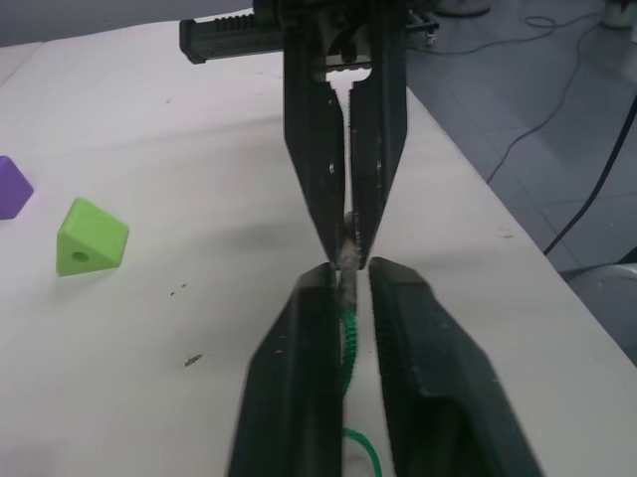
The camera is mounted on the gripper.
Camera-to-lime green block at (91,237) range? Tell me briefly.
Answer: Around 19.5 cm.
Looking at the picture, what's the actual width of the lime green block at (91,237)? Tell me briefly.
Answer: About 3.5 cm.
